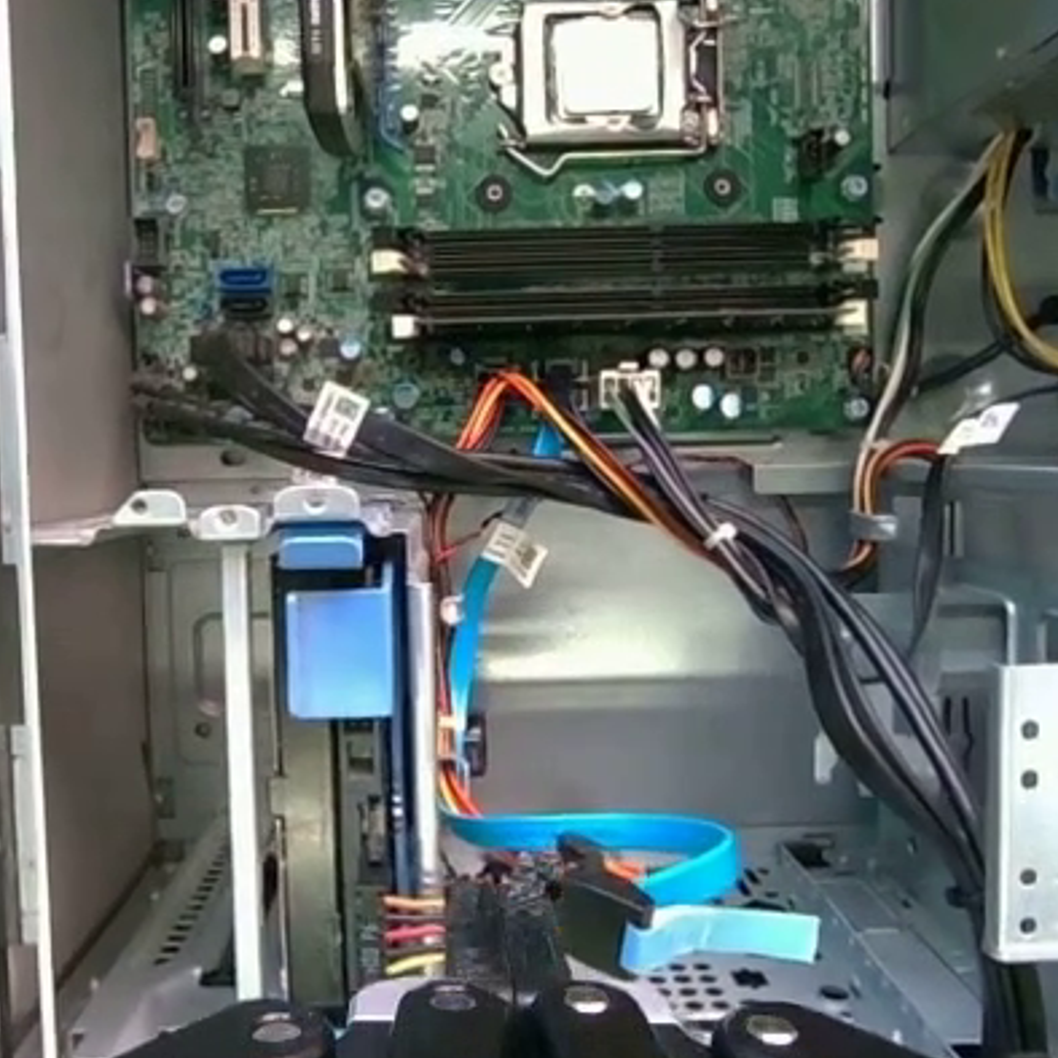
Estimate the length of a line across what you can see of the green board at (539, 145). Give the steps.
True size ≈ 24.0 cm
Opposite edges: (138, 145), (868, 145)
Size in pixels = 868 - 138 = 730 px
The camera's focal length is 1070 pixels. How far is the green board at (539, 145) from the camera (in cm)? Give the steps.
Distance from the camera = focal length · true size / size in pixels = 1070 · 24.0 / 730 = 35.2 cm
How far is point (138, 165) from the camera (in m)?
0.350
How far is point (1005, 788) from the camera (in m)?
0.211
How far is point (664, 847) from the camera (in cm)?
24.4
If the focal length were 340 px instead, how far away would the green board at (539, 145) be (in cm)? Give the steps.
Distance from the camera = focal length · true size / size in pixels = 340 · 24.0 / 730 = 11.2 cm
